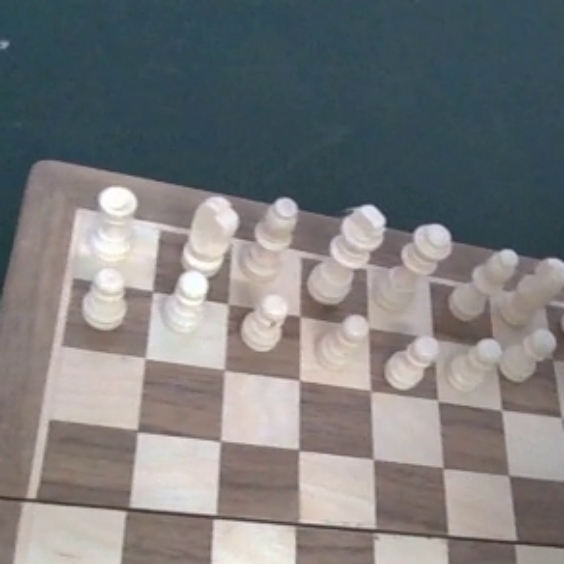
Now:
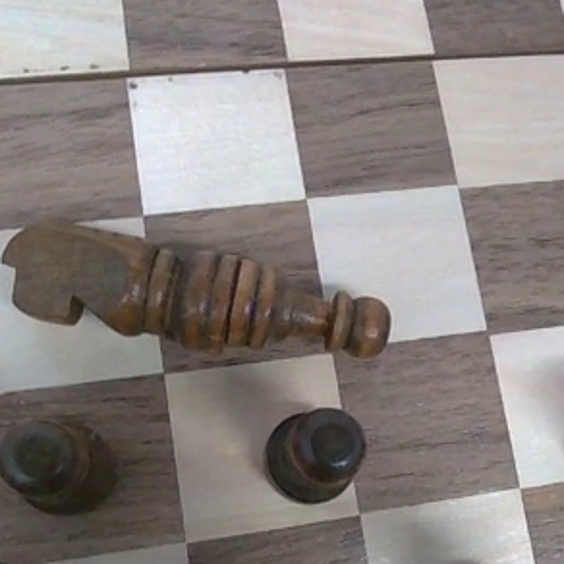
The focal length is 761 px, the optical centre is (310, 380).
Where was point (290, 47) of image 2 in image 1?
[450, 527]
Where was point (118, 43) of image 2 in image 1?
[371, 513]
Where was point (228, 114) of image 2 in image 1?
[419, 560]
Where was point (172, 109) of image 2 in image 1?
[393, 553]
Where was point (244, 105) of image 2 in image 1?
[426, 556]
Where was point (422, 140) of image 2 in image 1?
out of view
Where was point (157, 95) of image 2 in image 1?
[387, 544]
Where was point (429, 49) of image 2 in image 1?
[514, 538]
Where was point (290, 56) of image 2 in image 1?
[449, 533]
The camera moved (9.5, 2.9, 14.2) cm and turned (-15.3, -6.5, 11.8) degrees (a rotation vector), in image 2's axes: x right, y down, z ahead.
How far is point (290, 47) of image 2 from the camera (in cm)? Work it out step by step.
In image 1: (450, 527)
Lens distortion: small
Without the rotation = (450, 527) rotated by (15.3, 6.5, -11.8) degrees = (546, 283)
Parallax in x = 546 - 290 = 256 px
Pixels from centre = 546 - 310 = 236 px
Depth = (focal length * move right - pixels from centre * move ahead) / parallax = (761 * 9.5 - 236 * 14.2) / 256 = (7229.5 - 3351.2) / 256 = 3878.3 / 256 = 15.1 cm
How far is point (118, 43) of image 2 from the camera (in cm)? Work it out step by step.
In image 1: (371, 513)
Lens distortion: small
Without the rotation = (371, 513) rotated by (15.3, 6.5, -11.8) degrees = (463, 286)
Parallax in x = 463 - 118 = 345 px
Pixels from centre = 463 - 310 = 153 px
Depth = (focal length * move right - pixels from centre * move ahead) / parallax = (761 * 9.5 - 153 * 14.2) / 345 = (7229.5 - 2172.6) / 345 = 5056.9 / 345 = 14.7 cm
